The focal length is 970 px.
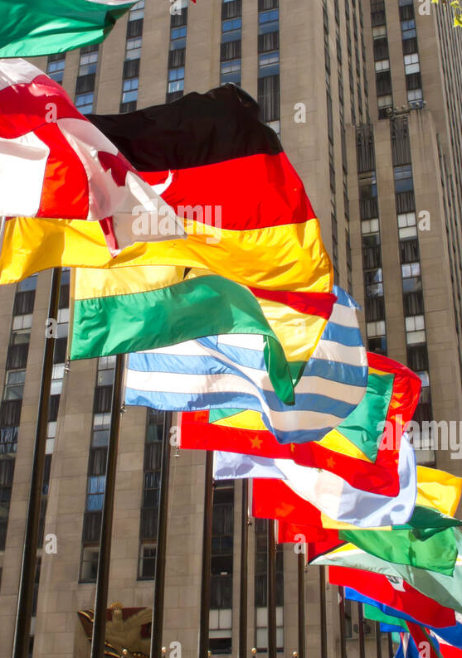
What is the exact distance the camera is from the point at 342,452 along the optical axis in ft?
63.0

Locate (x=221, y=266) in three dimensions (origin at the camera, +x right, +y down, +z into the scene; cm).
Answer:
(-15, -92, 1415)

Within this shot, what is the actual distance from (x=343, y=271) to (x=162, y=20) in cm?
2281

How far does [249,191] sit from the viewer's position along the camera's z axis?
14.4 metres

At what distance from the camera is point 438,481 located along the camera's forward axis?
929 inches

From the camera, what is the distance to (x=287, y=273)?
47.5 ft

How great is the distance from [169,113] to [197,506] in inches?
1619

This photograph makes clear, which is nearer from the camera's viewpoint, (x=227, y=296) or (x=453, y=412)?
(x=227, y=296)

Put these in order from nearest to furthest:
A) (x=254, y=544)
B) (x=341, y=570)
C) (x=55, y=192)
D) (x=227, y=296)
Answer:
(x=55, y=192) < (x=227, y=296) < (x=341, y=570) < (x=254, y=544)

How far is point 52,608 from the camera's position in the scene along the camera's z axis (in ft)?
177

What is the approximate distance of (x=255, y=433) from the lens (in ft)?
60.7

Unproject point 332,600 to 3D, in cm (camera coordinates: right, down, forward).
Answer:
(531, 1432, 5296)

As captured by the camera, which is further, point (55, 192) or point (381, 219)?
point (381, 219)

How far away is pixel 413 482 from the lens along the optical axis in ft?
63.0

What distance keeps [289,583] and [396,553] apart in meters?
30.8

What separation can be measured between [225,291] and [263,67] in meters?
55.7

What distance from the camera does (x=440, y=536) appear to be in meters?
22.2

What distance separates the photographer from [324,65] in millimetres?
70054

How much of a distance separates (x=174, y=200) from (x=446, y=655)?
19.5 meters

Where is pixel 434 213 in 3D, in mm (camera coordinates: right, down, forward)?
(15666, -8967, 75539)

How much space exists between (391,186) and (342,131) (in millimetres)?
6265

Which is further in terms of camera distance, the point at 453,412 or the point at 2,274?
the point at 453,412

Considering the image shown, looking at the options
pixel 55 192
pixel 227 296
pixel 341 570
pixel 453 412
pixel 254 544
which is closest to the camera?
pixel 55 192
